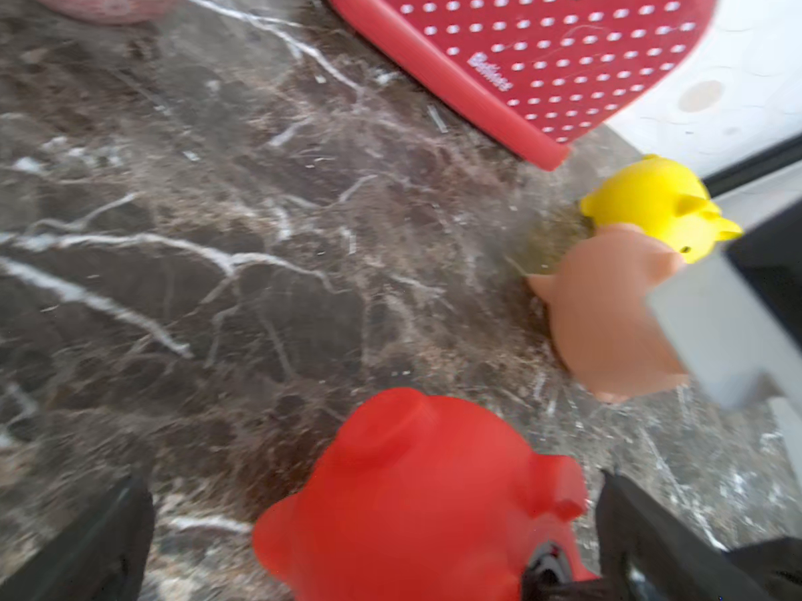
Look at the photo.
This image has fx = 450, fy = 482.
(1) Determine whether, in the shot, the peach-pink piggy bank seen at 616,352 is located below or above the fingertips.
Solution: above
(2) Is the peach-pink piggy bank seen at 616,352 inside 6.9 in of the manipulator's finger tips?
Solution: nope
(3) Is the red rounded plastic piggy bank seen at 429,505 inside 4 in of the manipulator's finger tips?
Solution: yep
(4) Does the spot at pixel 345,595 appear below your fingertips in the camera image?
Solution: yep
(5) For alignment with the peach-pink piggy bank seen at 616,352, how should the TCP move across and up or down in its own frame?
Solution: right: 6.7 in, down: 4.5 in
